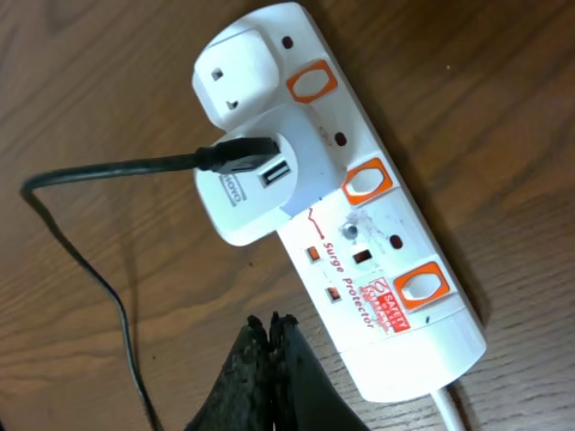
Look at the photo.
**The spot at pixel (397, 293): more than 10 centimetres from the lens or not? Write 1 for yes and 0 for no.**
1

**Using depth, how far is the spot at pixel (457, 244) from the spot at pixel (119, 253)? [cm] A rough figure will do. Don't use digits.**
Twenty-three centimetres

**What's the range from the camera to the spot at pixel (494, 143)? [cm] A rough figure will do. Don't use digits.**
Nineteen centimetres

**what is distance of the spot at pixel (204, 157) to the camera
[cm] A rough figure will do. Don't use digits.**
Thirteen centimetres

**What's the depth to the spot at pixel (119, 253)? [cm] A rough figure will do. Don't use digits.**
Twenty-nine centimetres

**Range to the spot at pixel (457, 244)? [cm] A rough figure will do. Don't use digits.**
Twenty centimetres

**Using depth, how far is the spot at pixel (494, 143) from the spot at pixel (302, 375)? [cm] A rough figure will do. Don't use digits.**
Sixteen centimetres

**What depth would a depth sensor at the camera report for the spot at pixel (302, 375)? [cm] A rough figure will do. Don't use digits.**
Seven centimetres

